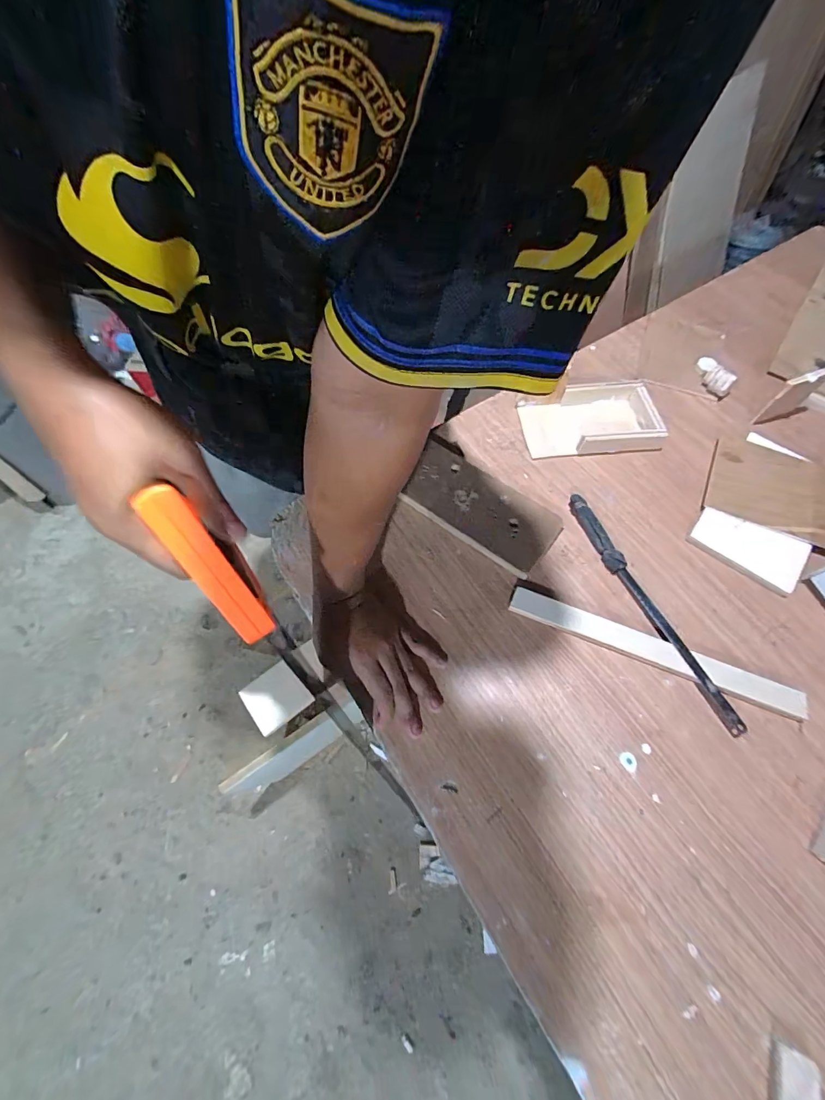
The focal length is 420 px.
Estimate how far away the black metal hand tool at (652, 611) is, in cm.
48.5
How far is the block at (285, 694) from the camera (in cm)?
44.7
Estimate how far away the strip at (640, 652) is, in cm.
47.1
